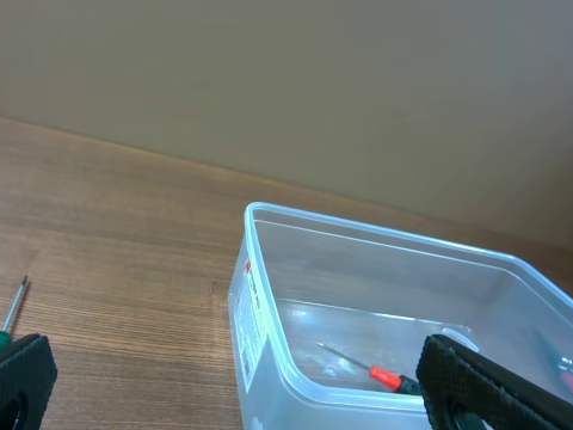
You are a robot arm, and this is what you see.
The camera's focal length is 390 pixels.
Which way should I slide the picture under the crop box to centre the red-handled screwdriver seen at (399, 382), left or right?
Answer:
Left.
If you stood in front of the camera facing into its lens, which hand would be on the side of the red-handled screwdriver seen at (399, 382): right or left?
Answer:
Left.
